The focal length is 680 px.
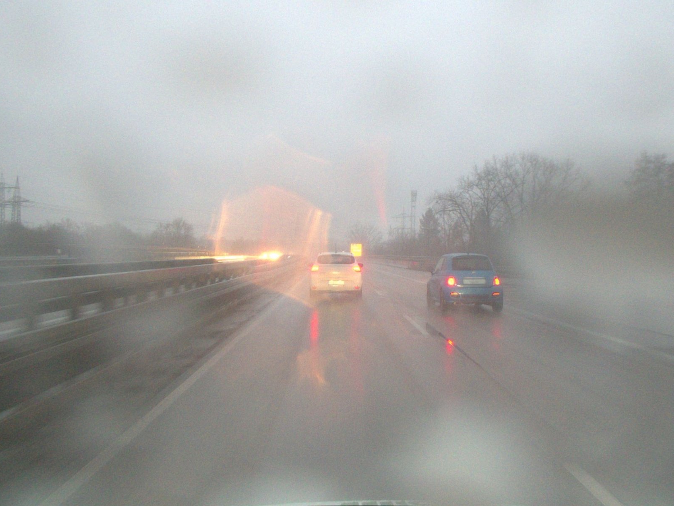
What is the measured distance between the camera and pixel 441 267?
1667cm

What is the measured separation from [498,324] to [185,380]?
1012 cm

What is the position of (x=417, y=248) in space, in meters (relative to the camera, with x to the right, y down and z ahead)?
(1.99, -0.11, 16.66)

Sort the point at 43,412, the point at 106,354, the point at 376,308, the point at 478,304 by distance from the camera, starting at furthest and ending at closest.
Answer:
the point at 376,308 → the point at 478,304 → the point at 106,354 → the point at 43,412

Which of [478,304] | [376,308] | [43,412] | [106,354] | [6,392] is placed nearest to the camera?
[43,412]

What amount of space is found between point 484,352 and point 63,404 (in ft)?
38.0

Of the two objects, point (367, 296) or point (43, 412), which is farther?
point (367, 296)

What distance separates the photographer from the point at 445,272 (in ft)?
55.0

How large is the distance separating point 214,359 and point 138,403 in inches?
112

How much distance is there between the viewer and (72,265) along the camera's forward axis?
10.4 meters

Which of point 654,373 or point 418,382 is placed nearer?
point 418,382

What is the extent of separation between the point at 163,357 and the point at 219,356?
902 millimetres

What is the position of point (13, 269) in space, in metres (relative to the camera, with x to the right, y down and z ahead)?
(-4.16, 0.20, 8.92)

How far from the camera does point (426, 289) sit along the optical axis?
659 inches

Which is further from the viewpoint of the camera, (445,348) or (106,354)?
(445,348)

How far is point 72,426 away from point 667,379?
673 cm

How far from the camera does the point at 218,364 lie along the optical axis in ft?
30.5

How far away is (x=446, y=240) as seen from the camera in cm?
1671

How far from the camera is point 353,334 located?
68.5ft

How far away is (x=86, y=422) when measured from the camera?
6.19m

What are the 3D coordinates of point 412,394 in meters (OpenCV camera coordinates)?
(0.83, 1.48, 7.44)

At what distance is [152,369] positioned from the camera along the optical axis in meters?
9.13

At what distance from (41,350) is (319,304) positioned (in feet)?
48.0
